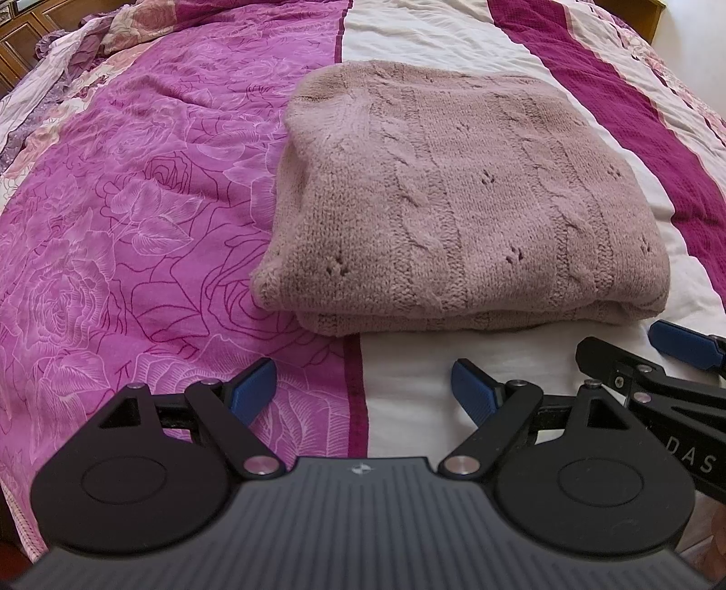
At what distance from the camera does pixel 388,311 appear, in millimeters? 133
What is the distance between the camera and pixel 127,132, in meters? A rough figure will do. 0.27
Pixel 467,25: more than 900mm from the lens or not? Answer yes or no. no
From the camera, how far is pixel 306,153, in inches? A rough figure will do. 6
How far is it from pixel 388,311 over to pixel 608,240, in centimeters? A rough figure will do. 11
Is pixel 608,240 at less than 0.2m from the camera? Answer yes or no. yes
